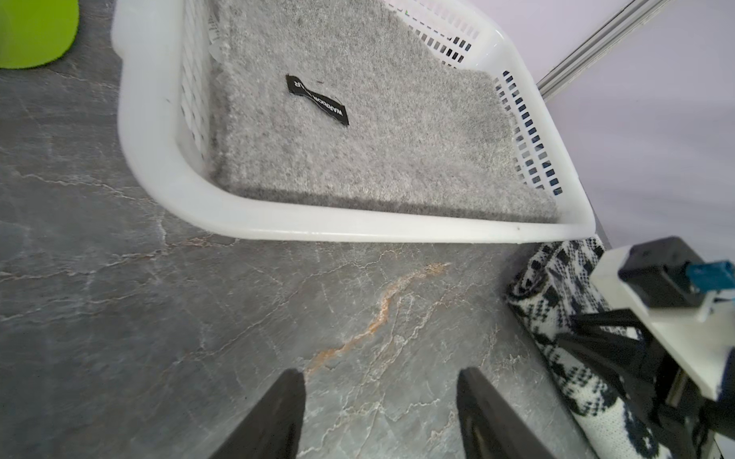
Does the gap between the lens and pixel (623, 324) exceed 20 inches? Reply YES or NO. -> NO
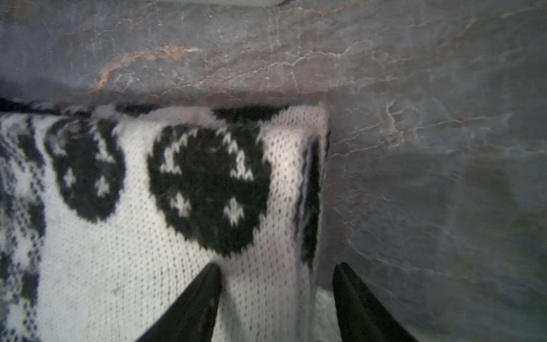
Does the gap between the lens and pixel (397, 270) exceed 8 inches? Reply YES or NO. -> NO
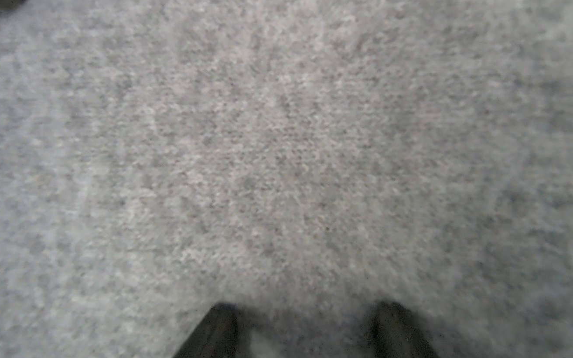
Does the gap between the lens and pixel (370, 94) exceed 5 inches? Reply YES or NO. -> NO
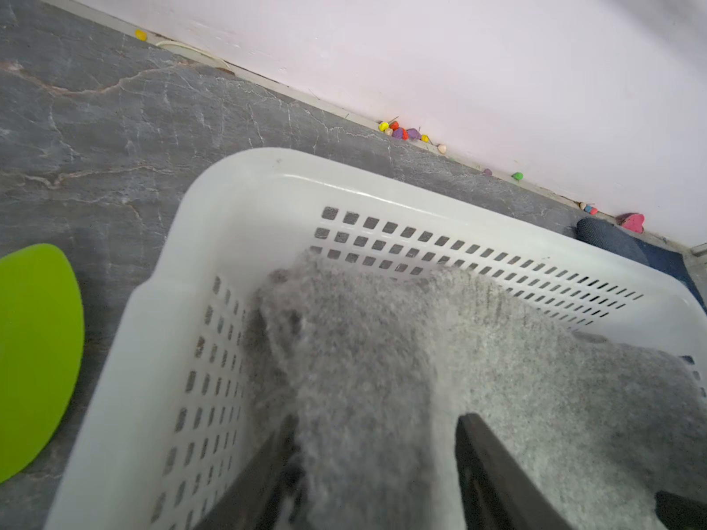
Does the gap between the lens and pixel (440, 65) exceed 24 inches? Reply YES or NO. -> NO
